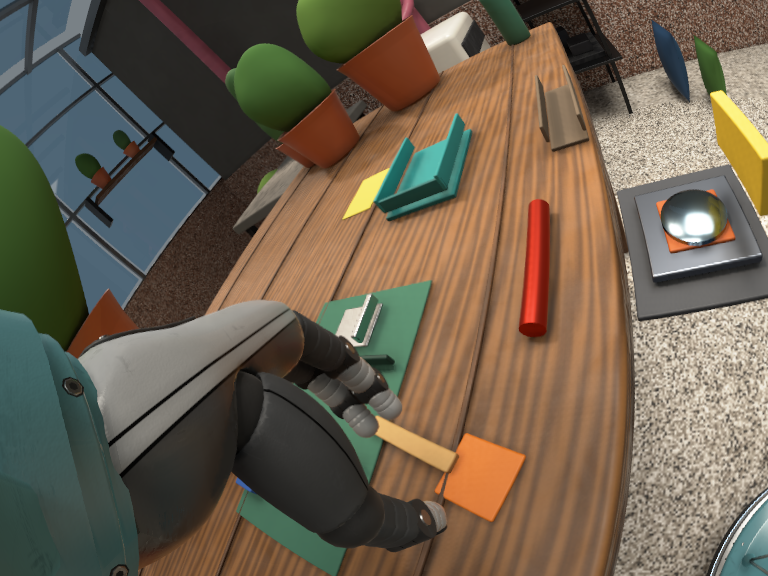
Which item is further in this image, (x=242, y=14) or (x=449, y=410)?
(x=242, y=14)

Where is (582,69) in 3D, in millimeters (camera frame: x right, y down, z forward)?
(1037, -1142, 1448)

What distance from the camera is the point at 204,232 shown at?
3.731m

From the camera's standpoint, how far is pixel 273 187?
1.930m

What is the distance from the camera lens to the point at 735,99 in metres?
1.054

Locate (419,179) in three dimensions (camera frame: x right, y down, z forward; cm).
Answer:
(5.5, -16.8, 54.1)

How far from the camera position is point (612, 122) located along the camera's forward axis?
161.6cm

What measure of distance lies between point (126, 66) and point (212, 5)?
1.591 meters

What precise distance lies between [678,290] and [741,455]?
911 millimetres

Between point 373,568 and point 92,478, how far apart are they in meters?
0.259

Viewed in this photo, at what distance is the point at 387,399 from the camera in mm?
180

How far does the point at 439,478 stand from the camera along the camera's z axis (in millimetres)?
237

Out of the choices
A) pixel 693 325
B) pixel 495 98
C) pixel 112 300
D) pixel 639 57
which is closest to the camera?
pixel 112 300

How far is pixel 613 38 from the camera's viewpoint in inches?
62.24

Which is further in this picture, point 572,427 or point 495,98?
point 495,98

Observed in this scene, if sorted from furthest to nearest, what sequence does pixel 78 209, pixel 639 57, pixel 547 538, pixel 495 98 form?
pixel 78 209, pixel 639 57, pixel 495 98, pixel 547 538

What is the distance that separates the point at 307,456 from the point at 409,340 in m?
0.269

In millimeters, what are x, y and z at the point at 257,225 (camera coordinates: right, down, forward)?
(-1582, -781, 4286)

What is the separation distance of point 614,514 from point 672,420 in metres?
0.927

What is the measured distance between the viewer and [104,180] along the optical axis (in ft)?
8.305

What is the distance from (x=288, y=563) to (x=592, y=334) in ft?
1.067

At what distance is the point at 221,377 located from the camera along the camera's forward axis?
0.071 m

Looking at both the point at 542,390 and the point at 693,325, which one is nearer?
the point at 542,390
